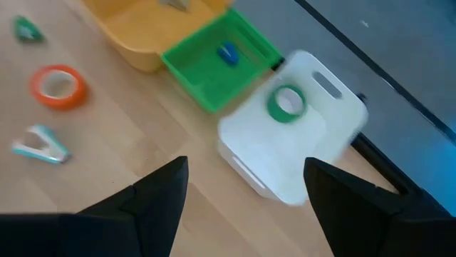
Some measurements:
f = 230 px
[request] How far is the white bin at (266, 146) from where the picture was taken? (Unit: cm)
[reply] 37.0cm
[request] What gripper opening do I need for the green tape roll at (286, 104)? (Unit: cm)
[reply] 6.3cm
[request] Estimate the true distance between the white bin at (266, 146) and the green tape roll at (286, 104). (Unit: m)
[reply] 0.076m
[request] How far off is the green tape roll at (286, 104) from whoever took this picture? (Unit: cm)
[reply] 37.9cm
